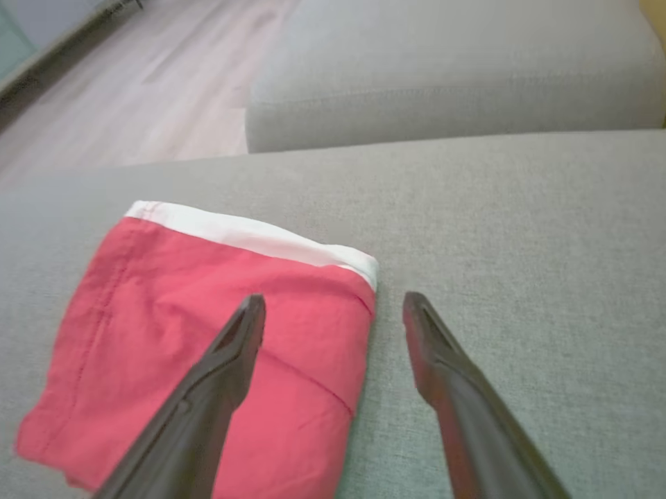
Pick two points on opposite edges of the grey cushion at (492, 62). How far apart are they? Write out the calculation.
Real span ~ 51.1 cm
Endpoints: (258, 77), (661, 52)
Span in the image = sqrt((661 - 258)**2 + (77 - 52)**2) = 404 px
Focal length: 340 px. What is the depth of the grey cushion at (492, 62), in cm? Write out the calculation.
Depth = focal length * real span / span in the image = 340 * 51.1 / 404 = 43.0 cm
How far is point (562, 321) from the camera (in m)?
0.177
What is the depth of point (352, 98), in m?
0.445
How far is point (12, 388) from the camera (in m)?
0.235
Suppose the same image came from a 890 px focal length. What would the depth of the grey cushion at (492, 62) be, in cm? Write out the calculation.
Depth = focal length * real span / span in the image = 890 * 51.1 / 404 = 112.6 cm
